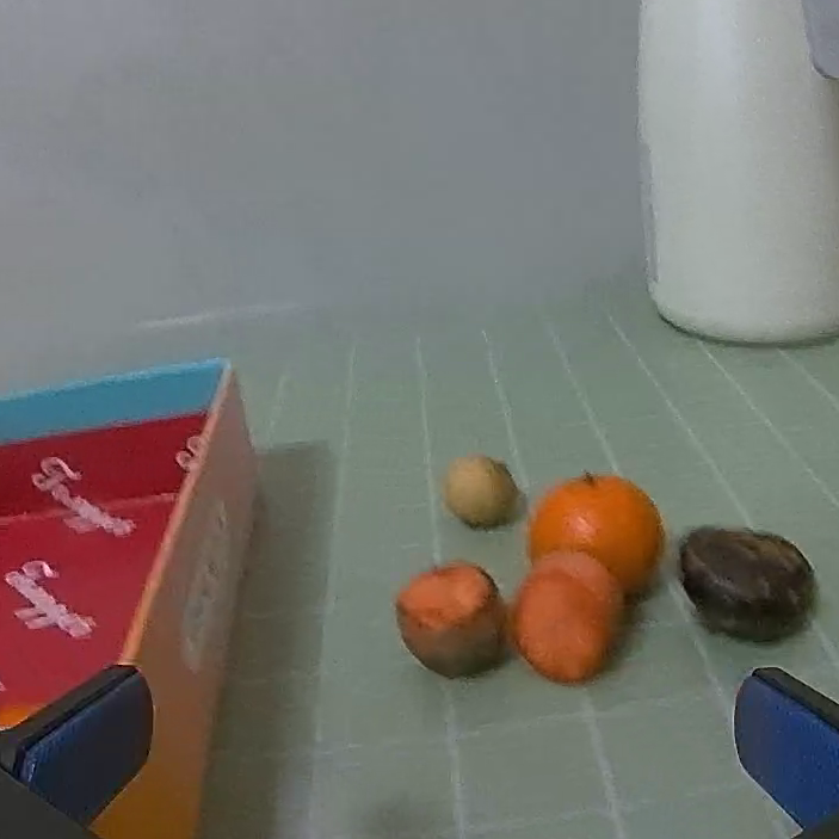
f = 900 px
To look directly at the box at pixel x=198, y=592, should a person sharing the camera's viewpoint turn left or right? Left.
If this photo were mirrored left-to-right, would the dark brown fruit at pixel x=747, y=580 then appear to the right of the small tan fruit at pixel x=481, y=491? No.
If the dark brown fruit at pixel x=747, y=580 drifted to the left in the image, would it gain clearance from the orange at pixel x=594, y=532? No.
